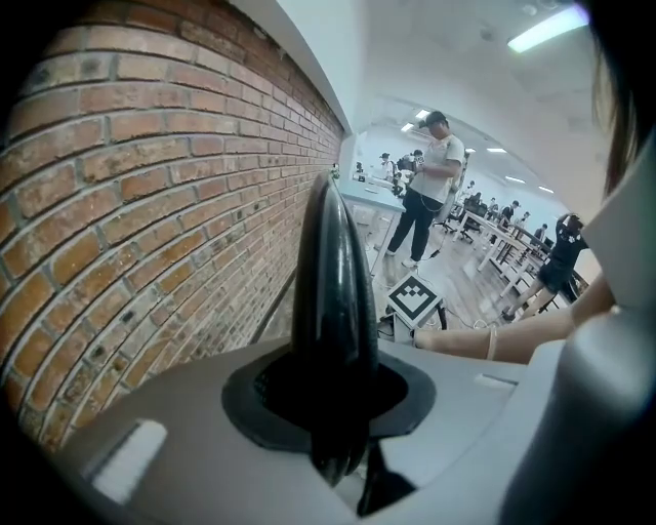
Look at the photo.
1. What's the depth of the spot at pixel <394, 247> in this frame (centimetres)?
200.1
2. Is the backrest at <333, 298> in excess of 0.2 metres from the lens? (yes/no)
no
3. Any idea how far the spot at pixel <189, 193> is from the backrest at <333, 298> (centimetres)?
44.7
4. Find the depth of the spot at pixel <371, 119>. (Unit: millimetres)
1736
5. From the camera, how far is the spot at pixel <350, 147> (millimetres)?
1957
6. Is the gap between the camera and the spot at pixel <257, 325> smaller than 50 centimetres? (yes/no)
no
